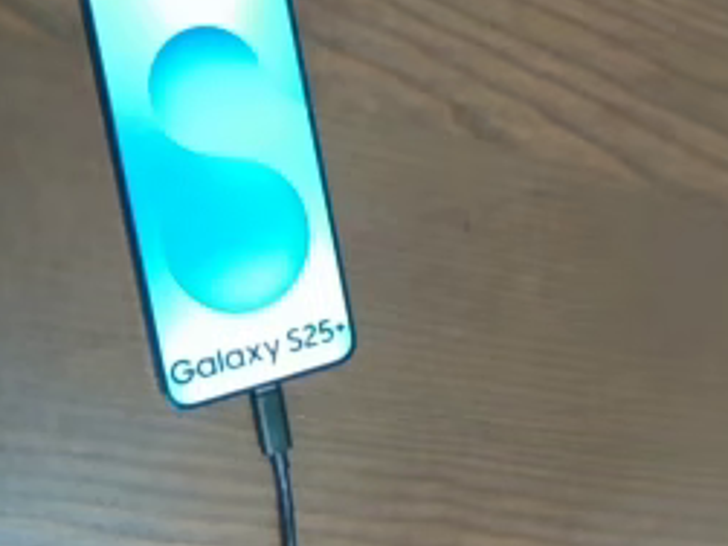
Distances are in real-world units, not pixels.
the spot at pixel (x=625, y=21)–the spot at pixel (x=300, y=187) distance - 7.2 in
the spot at pixel (x=561, y=62) distance from viewpoint - 16.0 in
the spot at pixel (x=625, y=21) z-depth - 16.7 in
nearer the camera, the spot at pixel (x=555, y=349) or the spot at pixel (x=56, y=349) - the spot at pixel (x=56, y=349)
the spot at pixel (x=480, y=442)/the spot at pixel (x=300, y=187) farther from lens - the spot at pixel (x=480, y=442)
